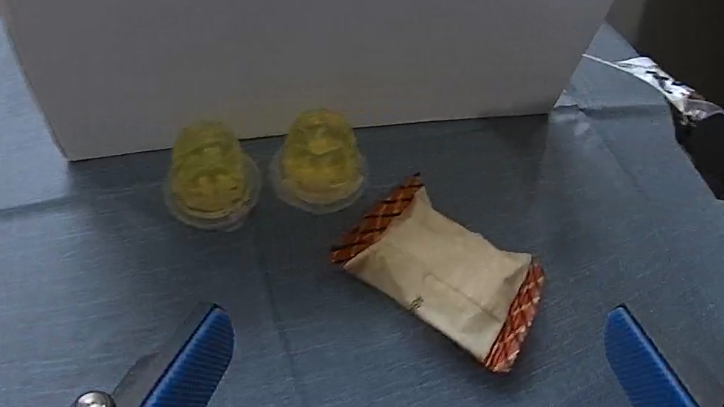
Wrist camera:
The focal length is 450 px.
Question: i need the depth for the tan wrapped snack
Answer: 175 mm

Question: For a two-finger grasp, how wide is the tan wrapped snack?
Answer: 42 mm

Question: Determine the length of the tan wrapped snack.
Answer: 84 mm

